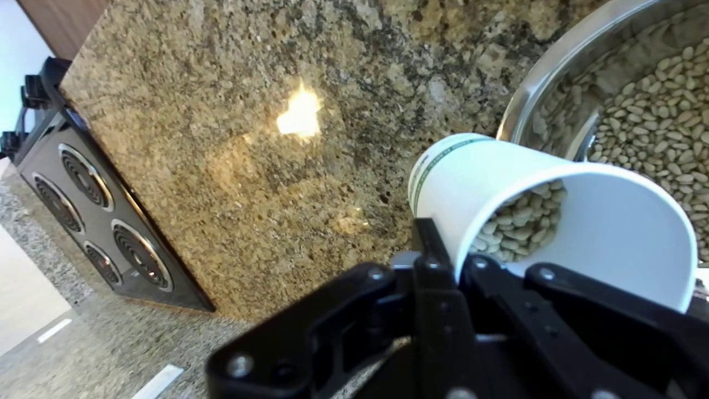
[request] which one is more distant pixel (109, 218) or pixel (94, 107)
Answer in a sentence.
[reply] Of pixel (109, 218) and pixel (94, 107), the one farther from the camera is pixel (109, 218).
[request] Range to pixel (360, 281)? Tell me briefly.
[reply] From the lens, pixel (360, 281) is about 12 centimeters away.
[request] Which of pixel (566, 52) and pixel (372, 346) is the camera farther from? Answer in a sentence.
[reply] Depth comparison of pixel (566, 52) and pixel (372, 346): the farther is pixel (566, 52).
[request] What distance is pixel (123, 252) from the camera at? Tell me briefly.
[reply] The image puts pixel (123, 252) at a depth of 105 centimeters.
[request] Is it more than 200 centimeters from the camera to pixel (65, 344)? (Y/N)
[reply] N
